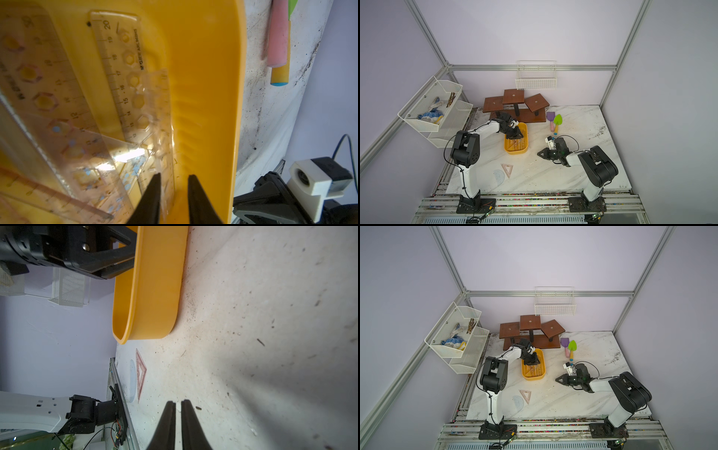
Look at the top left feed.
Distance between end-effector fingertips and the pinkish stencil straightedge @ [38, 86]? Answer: Approx. 0.100 meters
